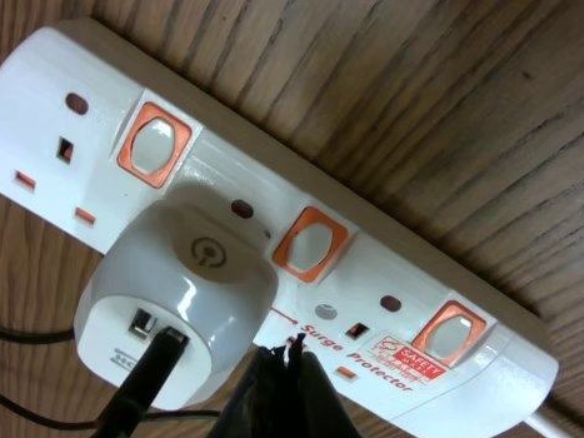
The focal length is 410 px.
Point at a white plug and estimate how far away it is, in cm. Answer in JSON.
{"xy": [181, 279], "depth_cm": 9.6}
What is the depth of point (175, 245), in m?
0.099
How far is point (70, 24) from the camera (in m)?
0.112
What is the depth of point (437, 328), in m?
0.129
